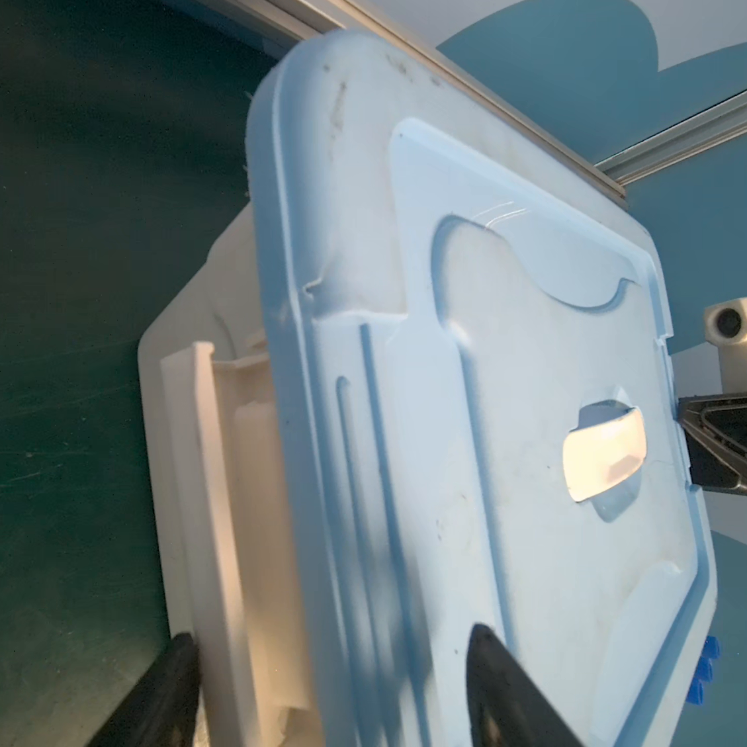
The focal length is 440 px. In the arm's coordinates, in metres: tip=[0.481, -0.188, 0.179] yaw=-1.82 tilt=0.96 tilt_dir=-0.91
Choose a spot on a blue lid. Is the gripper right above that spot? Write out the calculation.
Blue lid: pixel (463, 285)
Spot straight below the gripper: (331, 630)
Error right in the picture ≈ 0.036 m
Error up in the picture ≈ 0.079 m
Picture right, in the arm's axes = (cos(yaw), sin(yaw)) = (cos(-1.82), sin(-1.82)) = (-0.247, -0.969)
Picture up, in the arm's axes = (-sin(yaw), cos(yaw)) = (0.969, -0.247)
Move = error right * picture right + error up * picture up = 0.036 * (-0.247, -0.969) + 0.079 * (0.969, -0.247) = (0.068, -0.054) m
New position = tip + move = (0.481, -0.188) + (0.068, -0.054) = (0.549, -0.242) m
Distance to move = sqrt(0.068^2 + (-0.054)^2) = 0.087 m
Lined up (within 0.02 m)? 0.087 >= 0.02, so no
